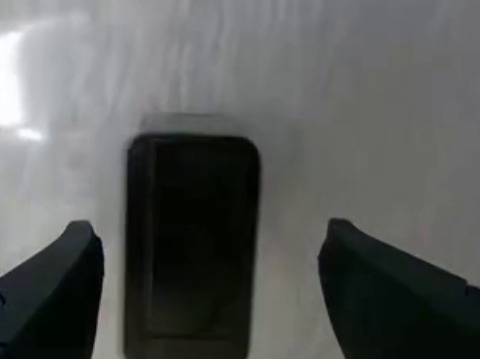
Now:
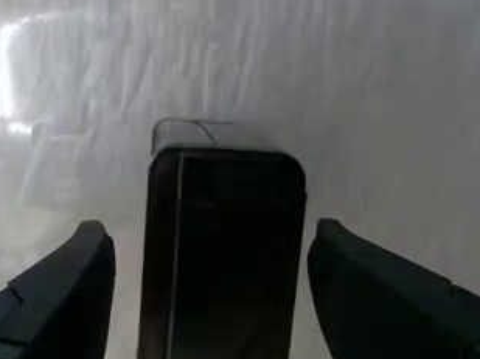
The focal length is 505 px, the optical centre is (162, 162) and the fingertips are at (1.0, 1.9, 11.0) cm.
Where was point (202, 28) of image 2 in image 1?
[177, 31]
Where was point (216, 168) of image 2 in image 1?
[184, 152]
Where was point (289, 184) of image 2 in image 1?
[247, 162]
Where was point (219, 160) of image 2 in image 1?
[186, 145]
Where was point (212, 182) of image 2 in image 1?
[180, 164]
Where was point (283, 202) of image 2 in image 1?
[242, 178]
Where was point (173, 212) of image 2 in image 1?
[147, 191]
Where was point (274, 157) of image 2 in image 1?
[234, 141]
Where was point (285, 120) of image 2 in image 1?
[258, 113]
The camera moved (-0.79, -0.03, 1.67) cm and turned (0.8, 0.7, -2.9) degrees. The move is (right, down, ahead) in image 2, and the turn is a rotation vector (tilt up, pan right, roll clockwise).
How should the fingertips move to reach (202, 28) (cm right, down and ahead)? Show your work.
Match in image 1: (177, 31)
Lens distortion: small
Corrected for the turn = (177, 31) rotated by (-0.8, -0.7, 2.9) degrees = (177, 39)
Disparity in x = 177 - 202 = -25 px
Pixels from centre = 177 - 162 = 15 px
Depth = (focal length * move right - pixels from centre * move ahead) / disparity = (505 * (-0.79) - 15 * 1.67) / (-25) = (-398.95 - 25.05) / (-25) = -424 / (-25) = 17.0 cm
Right of the camera = (x - centre x) * depth / focal length = (202 - 162) * 17.0 / 505 = 1.3 cm
Down from the camera = (y - centre y) * depth / focal length = (28 - 162) * 17.0 / 505 = -4.5 cm
Offset = (right, down, depth) - fingertips = (1.3, -4.5, 17.0) - (1.0, 1.9, 11.0) = (0.3, -6.4, 6.0) cm
Between the fingers? no
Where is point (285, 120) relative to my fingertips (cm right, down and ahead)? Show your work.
Match in image 1: (258, 113)
Lens distortion: small
Corrected for the turn = (258, 113) rotated by (-0.8, -0.7, 2.9) degrees = (254, 125)
Disparity in x = 254 - 285 = -31 px
Pixels from centre = 254 - 162 = 92 px
Depth = (focal length * move right - pixels from centre * move ahead) / disparity = (505 * (-0.79) - 92 * 1.67) / (-31) = (-398.95 - 153.64) / (-31) = -552.59 / (-31) = 17.8 cm
Right of the camera = (x - centre x) * depth / focal length = (285 - 162) * 17.8 / 505 = 4.3 cm
Down from the camera = (y - centre y) * depth / focal length = (120 - 162) * 17.8 / 505 = -1.5 cm
Offset = (right, down, depth) - fingertips = (4.3, -1.5, 17.8) - (1.0, 1.9, 11.0) = (3.3, -3.4, 6.8) cm
Between the fingers? no
